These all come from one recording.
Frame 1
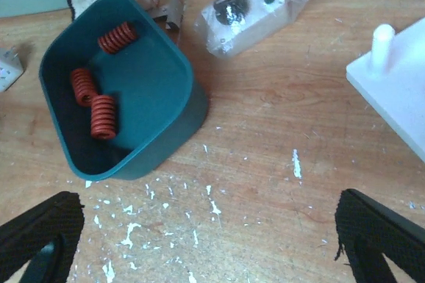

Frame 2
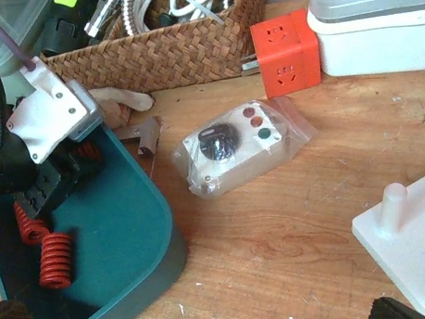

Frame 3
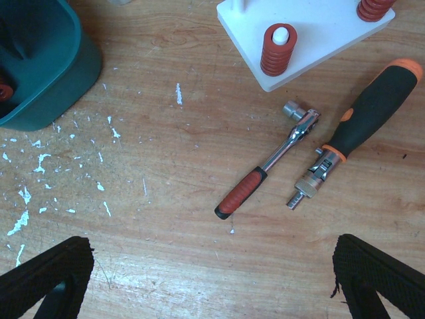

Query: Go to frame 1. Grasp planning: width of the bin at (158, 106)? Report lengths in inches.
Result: Just about 6.4 in.
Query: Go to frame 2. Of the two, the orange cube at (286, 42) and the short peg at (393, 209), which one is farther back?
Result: My answer is the orange cube.
